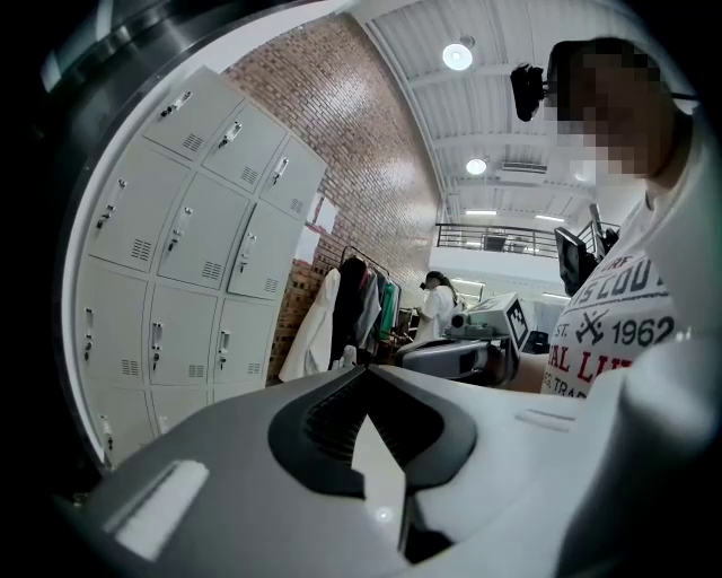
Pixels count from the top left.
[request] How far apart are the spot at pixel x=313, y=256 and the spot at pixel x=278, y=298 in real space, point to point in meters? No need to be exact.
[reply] 0.8
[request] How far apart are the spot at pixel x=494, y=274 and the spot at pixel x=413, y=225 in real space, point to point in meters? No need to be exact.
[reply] 2.7
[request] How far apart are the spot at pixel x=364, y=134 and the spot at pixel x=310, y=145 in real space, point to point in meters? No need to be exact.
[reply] 1.0
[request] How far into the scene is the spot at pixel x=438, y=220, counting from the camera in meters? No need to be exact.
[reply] 5.1
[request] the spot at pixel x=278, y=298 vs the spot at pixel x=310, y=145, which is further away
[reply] spot at pixel x=310, y=145
